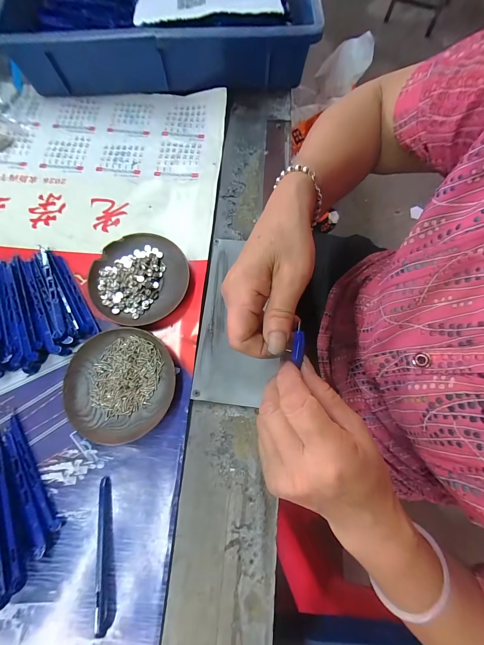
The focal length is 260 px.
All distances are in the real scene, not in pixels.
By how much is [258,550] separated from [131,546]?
122 mm

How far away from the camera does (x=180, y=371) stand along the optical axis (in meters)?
0.294

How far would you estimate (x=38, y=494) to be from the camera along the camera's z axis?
0.860ft

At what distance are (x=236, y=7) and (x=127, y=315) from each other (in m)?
0.455

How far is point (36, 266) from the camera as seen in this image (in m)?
0.316

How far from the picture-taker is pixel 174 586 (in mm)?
245

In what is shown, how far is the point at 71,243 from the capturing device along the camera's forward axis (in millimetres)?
339

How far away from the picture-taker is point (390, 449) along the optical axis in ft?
1.129

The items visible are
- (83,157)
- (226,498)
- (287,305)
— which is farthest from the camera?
(83,157)

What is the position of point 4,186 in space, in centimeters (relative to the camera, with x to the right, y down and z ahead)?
(-32.3, -18.5, 35.7)

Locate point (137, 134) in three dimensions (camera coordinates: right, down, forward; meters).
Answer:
(-0.153, -0.275, 0.384)

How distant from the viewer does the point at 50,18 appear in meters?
0.391

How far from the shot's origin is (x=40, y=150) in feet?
1.229

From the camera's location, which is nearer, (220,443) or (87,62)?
(220,443)

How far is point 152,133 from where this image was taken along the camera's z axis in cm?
38.6

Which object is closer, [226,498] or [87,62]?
[226,498]

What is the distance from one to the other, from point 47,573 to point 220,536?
0.165m

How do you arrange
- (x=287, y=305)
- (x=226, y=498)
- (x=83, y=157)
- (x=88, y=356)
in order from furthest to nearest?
(x=83, y=157) → (x=88, y=356) → (x=226, y=498) → (x=287, y=305)

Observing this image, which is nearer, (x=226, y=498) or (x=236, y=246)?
(x=226, y=498)

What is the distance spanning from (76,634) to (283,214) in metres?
0.405

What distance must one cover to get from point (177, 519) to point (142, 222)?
344 mm

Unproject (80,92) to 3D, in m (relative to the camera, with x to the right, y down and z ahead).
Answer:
(-0.244, -0.347, 0.396)

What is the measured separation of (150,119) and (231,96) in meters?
0.125
